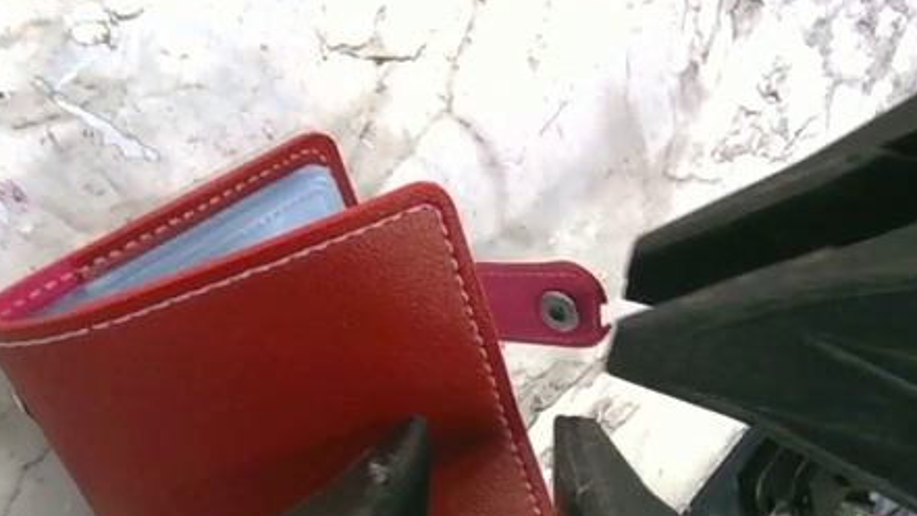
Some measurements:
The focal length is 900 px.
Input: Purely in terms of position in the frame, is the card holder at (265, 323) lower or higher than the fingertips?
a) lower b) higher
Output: b
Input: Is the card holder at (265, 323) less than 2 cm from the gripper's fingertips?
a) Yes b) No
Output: b
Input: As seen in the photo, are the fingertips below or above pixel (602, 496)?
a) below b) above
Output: b
